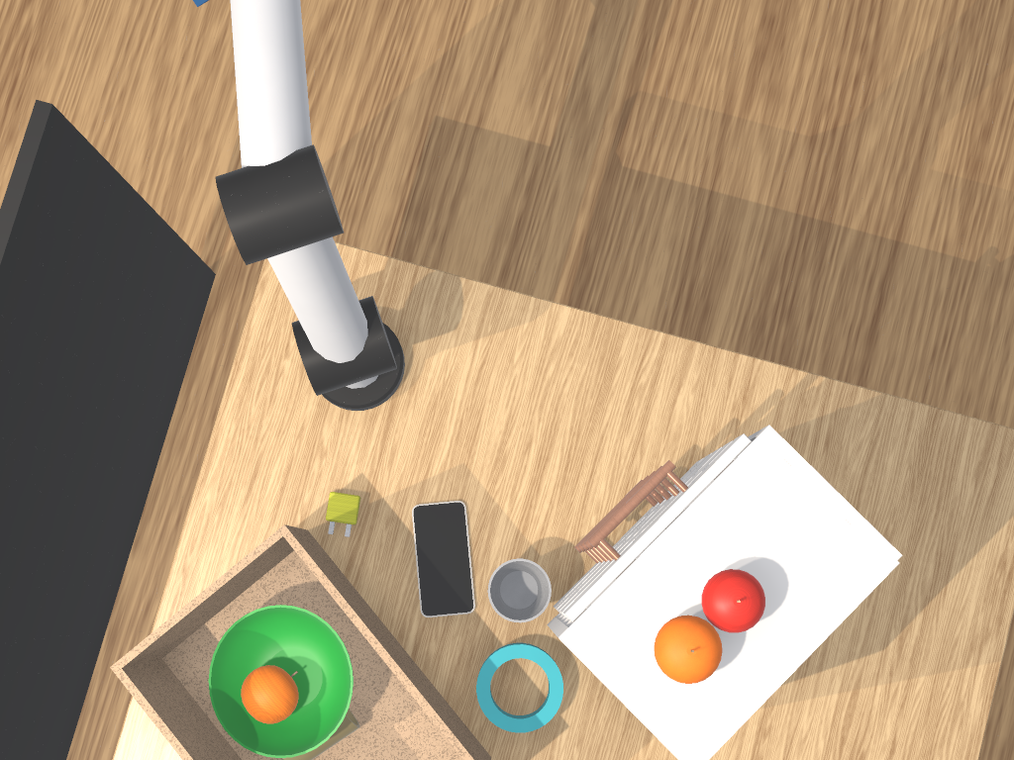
Find the depth of the plug at pixel 343,511. In m, please.
2.05 m from the camera.
Tell me how far into the scene the cup at pixel 519,590 sits, measured from the camera. In m, please.
That's 2.05 m.
Pick the nearer of the point at 626,538 and the point at 344,221.
The point at 626,538, by the look of it.
Give me the depth of the bowl at pixel 291,652. In m, please.
About 1.99 m from the camera.
